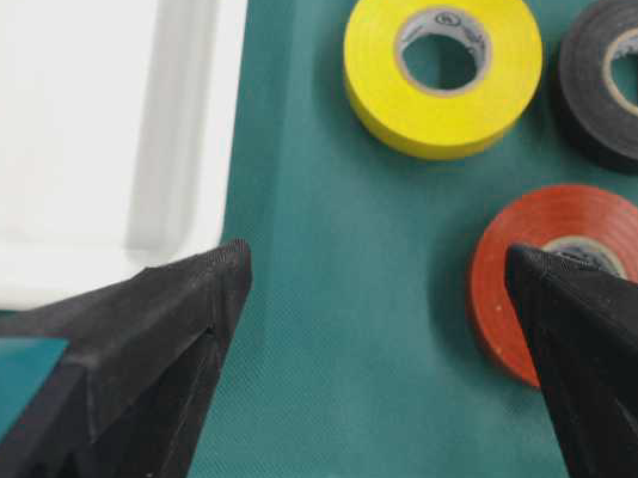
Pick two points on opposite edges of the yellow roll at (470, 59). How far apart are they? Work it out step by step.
Actual size ≈ 7.4 cm
Edge pixels: (344, 59), (541, 59)
Size in the image = 541 - 344 = 197 px
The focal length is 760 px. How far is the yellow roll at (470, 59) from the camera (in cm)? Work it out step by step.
Distance from the camera = focal length * actual size / size in the image = 760 * 7.4 / 197 = 28.5 cm
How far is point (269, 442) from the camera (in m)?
0.267
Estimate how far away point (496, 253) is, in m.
0.269
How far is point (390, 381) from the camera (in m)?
0.274
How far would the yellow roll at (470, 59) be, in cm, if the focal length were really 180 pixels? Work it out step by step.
Distance from the camera = focal length * actual size / size in the image = 180 * 7.4 / 197 = 6.8 cm
